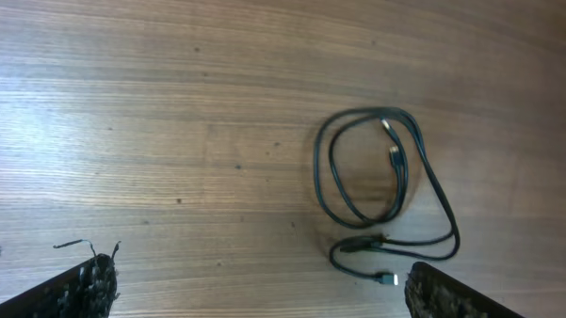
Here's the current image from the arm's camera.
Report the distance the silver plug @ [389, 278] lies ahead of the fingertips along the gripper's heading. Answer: 0.239 metres.
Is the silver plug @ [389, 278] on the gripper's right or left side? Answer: Right.
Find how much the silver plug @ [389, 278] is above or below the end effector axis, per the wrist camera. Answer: 0.252 metres down.
